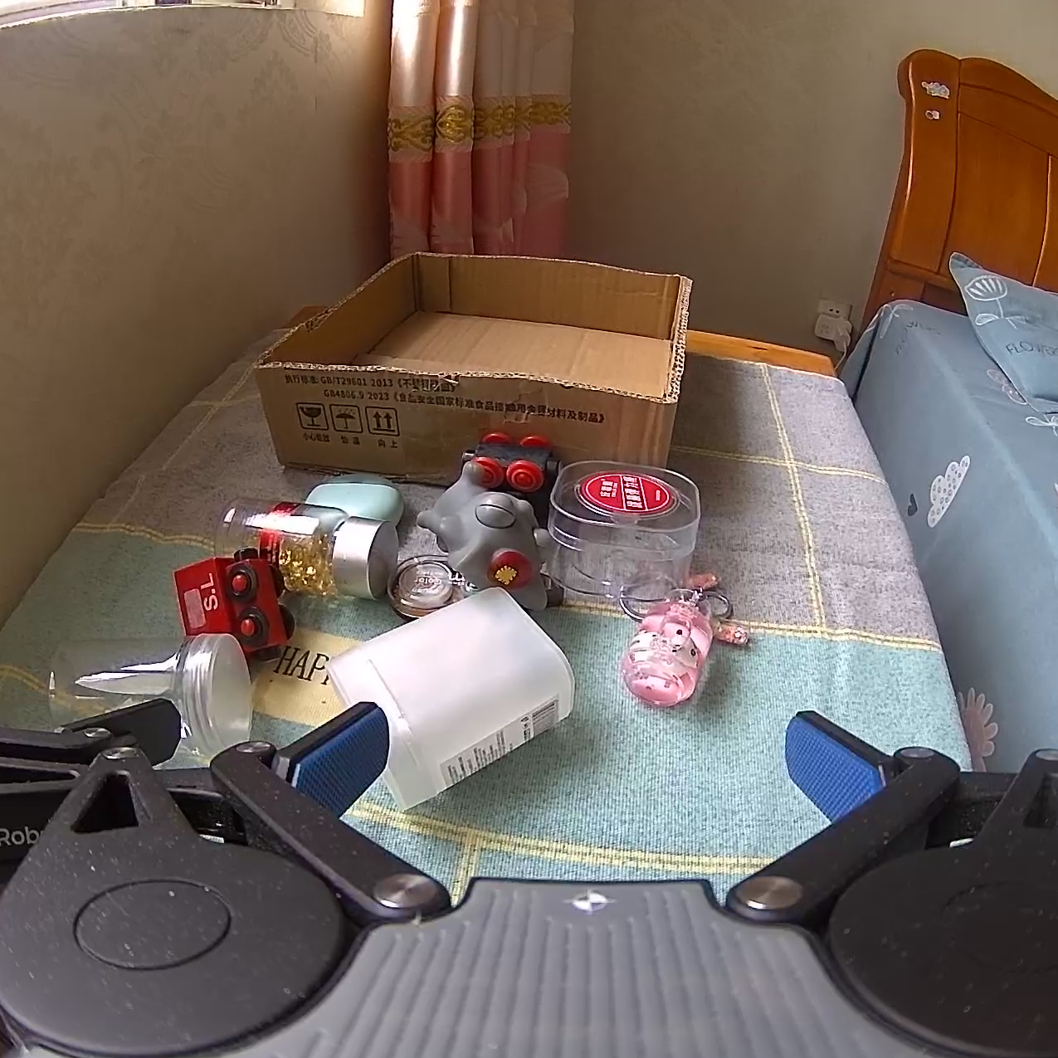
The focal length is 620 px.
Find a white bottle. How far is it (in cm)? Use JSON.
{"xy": [469, 680], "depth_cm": 22.6}
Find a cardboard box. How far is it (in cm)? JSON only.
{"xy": [450, 350], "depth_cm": 47.1}
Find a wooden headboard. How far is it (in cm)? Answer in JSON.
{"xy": [1055, 196], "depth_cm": 89.7}
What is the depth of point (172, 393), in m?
0.43
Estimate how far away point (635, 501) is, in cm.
29.7
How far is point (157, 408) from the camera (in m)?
0.41
